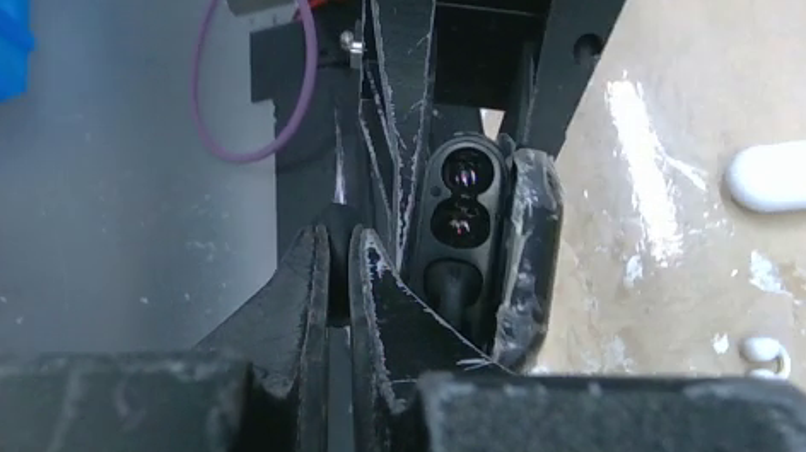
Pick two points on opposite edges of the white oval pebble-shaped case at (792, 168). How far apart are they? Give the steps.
True size ≈ 3.8 cm
Opposite edges: (790, 142), (797, 210)
Size in the image = √((797 - 790)² + (210 - 142)²) = 68 px
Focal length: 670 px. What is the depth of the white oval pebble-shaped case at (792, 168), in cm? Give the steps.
Depth = focal length · true size / size in the image = 670 · 3.8 / 68 = 37.4 cm
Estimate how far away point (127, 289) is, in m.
0.481
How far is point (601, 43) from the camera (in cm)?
18.2
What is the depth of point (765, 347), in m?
0.352
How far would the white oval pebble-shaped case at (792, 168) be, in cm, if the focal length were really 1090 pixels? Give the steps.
Depth = focal length · true size / size in the image = 1090 · 3.8 / 68 = 60.9 cm
